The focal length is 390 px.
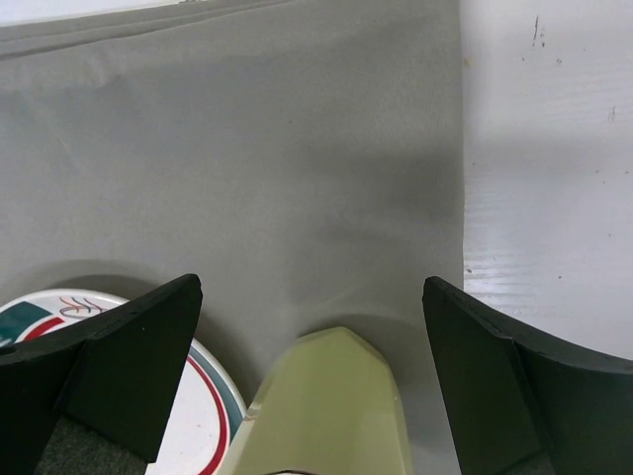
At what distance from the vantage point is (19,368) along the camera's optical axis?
6.5cm

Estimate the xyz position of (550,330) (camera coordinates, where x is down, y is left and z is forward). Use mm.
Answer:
(55, -130, 222)

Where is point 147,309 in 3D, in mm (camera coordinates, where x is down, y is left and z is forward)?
(21, 50, 109)

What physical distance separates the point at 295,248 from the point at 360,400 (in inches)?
3.44

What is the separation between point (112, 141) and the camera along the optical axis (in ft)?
0.69

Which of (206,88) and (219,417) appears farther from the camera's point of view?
(219,417)

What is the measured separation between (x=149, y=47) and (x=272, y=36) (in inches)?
2.52

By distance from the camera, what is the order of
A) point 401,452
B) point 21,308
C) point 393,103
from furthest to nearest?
point 21,308
point 393,103
point 401,452

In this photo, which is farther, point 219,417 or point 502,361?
point 219,417

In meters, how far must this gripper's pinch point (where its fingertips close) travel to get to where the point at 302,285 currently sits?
0.08

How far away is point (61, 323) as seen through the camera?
0.25m

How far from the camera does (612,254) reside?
0.20 m

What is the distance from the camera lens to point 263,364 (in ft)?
0.80

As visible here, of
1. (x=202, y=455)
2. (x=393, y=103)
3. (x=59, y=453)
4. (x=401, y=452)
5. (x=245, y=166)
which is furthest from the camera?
(x=202, y=455)

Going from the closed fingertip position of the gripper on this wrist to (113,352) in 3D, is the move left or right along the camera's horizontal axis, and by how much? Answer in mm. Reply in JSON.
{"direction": "left", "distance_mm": 45}

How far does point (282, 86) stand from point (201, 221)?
8.7 centimetres

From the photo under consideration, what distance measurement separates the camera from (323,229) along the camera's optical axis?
0.694 feet

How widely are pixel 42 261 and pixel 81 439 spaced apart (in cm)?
20.9

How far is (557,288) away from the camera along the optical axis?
214 mm

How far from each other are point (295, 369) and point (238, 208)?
9.1cm

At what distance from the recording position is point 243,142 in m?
0.20

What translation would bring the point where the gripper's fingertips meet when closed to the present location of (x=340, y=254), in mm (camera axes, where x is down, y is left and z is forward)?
(-8, -14, 65)

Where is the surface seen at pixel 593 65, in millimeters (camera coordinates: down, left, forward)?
(-79, -126, 180)

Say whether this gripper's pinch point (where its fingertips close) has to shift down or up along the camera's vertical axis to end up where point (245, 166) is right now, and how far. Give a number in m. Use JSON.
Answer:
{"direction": "up", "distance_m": 0.055}

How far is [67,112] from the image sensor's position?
20.9 cm

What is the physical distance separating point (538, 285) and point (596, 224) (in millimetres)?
43

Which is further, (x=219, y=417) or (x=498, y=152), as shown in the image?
(x=219, y=417)
